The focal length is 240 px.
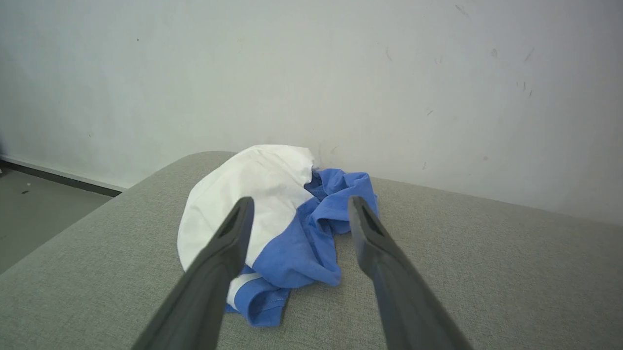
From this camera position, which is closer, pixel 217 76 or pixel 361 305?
pixel 361 305

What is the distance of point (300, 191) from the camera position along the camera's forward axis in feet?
1.057

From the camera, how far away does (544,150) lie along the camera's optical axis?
52.3cm

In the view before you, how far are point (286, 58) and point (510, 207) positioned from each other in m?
0.545

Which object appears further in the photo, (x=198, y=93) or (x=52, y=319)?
(x=198, y=93)

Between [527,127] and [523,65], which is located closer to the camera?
[523,65]

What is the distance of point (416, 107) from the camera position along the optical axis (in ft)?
1.795

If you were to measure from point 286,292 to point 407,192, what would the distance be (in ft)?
0.934

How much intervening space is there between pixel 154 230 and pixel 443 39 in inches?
23.51

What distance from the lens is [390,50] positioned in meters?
0.502

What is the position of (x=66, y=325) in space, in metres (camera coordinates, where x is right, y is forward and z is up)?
(-0.222, 0.205, -0.137)

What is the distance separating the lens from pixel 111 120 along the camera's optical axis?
0.798 metres

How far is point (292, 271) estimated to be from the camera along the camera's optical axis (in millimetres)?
223

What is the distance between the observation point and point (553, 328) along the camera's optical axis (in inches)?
8.78

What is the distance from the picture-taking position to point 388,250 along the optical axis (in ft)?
0.243

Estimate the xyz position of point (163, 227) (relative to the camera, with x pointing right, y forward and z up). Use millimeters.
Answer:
(-190, 307, -67)

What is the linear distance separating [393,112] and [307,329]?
0.489 metres

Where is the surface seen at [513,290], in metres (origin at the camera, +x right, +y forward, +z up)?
(0.219, 0.258, -0.126)

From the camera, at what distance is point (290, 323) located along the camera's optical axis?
0.222m

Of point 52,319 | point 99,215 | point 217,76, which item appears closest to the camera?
point 52,319

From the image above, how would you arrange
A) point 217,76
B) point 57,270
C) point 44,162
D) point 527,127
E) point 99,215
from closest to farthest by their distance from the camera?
1. point 57,270
2. point 99,215
3. point 527,127
4. point 217,76
5. point 44,162

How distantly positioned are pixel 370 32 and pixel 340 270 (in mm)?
473

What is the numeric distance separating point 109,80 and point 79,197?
55.6cm
